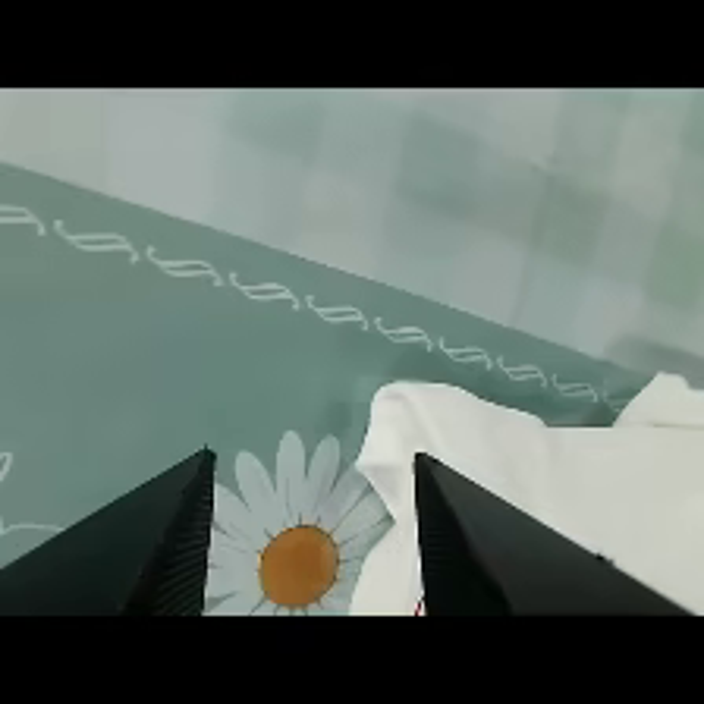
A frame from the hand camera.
What's nearer the camera in this picture, the surface at (529, 473) or the surface at (275, 143)?
the surface at (275, 143)
Check which of the surface at (504, 249) and the surface at (83, 221) is farther from the camera.
the surface at (504, 249)
How far does the surface at (451, 133) lie from the point of view of this shot? I need it in millimetres.
343 mm
What distance separates the surface at (253, 510) from the camera? I need it in millimetres.
317 mm
